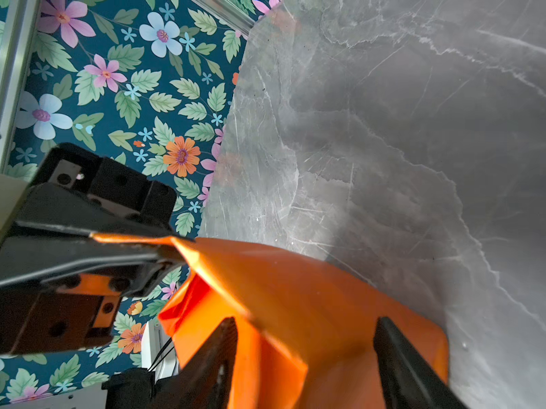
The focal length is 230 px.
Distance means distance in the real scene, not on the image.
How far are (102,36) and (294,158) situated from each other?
533 mm

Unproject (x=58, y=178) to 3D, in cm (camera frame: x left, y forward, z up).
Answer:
(12.5, 15.3, 1.5)

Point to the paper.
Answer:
(315, 283)

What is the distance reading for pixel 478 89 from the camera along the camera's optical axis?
5.80 inches

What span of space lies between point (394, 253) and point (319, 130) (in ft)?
0.58

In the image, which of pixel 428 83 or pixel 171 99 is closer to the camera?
pixel 428 83

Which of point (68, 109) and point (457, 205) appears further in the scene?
point (68, 109)

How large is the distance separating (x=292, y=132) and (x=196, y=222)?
0.50m

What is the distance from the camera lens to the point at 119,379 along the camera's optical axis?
0.42 meters

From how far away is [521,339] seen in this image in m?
0.11

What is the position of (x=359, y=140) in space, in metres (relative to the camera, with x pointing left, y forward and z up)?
(-0.095, 0.236, 0.065)

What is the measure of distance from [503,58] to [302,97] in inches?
9.46

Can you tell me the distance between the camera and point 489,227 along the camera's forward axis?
0.13m

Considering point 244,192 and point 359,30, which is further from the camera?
point 244,192

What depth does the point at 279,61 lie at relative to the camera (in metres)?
0.43

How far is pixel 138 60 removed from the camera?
583 millimetres

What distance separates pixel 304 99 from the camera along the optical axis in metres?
0.34

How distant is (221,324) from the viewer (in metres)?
0.09
